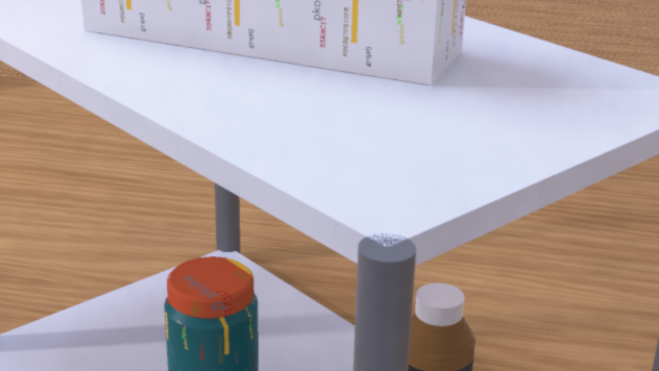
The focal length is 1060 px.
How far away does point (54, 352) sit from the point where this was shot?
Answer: Approx. 77.2 cm
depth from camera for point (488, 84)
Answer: Approx. 53.5 cm
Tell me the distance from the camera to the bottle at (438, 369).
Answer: Approx. 65.7 cm
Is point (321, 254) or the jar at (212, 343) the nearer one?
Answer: The jar at (212, 343)
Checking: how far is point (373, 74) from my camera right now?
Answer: Approx. 54.0 cm
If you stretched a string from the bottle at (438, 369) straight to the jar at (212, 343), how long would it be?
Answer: Approx. 14.2 cm
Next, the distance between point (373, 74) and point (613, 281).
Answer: Approx. 45.2 cm
